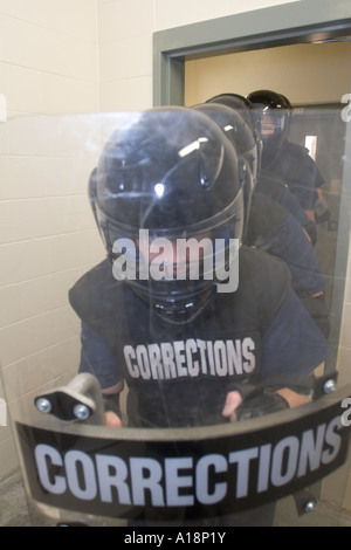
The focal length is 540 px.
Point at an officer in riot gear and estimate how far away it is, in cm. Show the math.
Position in the image: (188, 315)
Edge pixels: (146, 111), (241, 522)
Span in pixels = √((241 - 146)² + (522 - 111)²) = 422 px
Physical span ≈ 74.7 cm
Distance = focal length × physical span / span in pixels = 540 × 74.7 / 422 = 95.6 cm
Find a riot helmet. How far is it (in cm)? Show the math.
Position in the image: (169, 203)
Edge pixels: (166, 109), (173, 322)
Span in pixels = √((173 - 166)² + (322 - 109)²) = 213 px
Physical span ≈ 34.1 cm
Distance = focal length × physical span / span in pixels = 540 × 34.1 / 213 = 86.5 cm
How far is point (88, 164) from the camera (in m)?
0.885
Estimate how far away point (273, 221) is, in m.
1.064
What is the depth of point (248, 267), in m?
1.009
